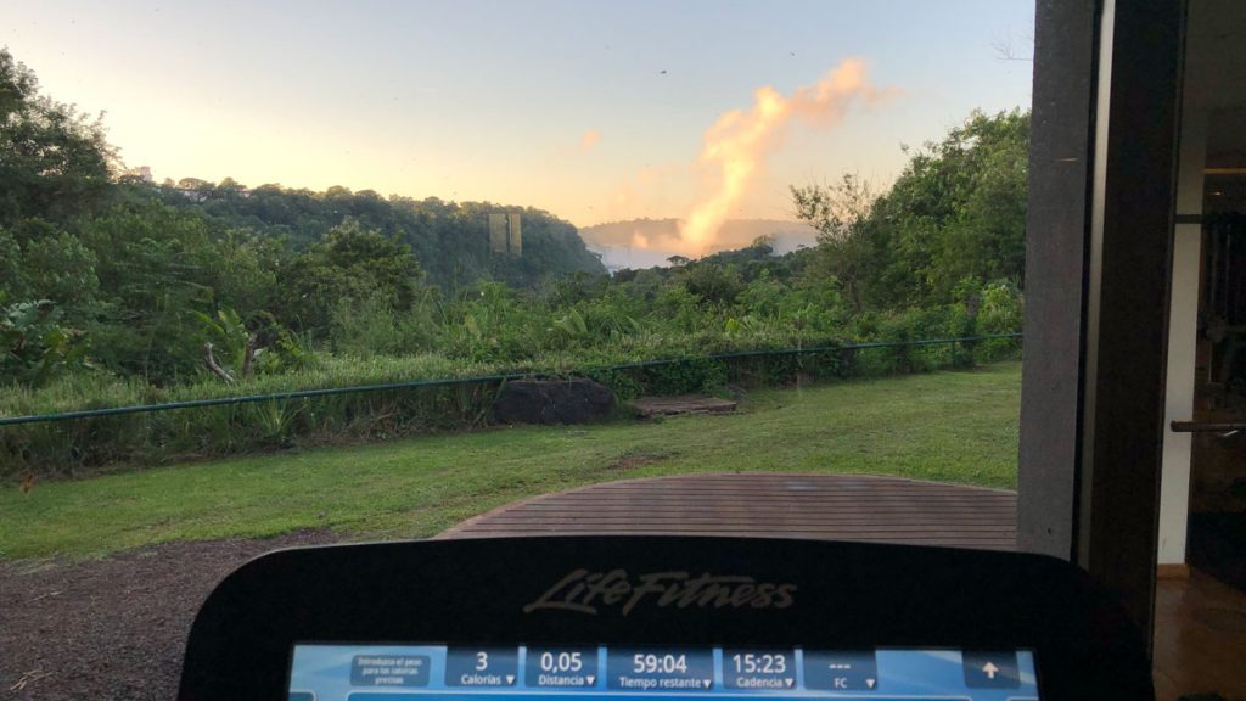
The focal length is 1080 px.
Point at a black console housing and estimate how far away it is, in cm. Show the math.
Pixel: (657, 604)
Edge pixels: (208, 604), (1121, 611)
Size in the image = sqrt((1121 - 208)**2 + (611 - 604)**2) = 913 px
True size ~ 54.0 cm
Depth = focal length * true size / size in the image = 1080 * 54.0 / 913 = 63.9 cm
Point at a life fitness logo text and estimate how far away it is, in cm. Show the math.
Pixel: (661, 592)
Edge pixels: (523, 609), (795, 589)
Size in the image = sqrt((795 - 523)**2 + (609 - 589)**2) = 273 px
True size ~ 16.0 cm
Depth = focal length * true size / size in the image = 1080 * 16.0 / 273 = 63.3 cm
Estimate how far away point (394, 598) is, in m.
0.645
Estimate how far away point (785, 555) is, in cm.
64.2
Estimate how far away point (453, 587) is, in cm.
64.2
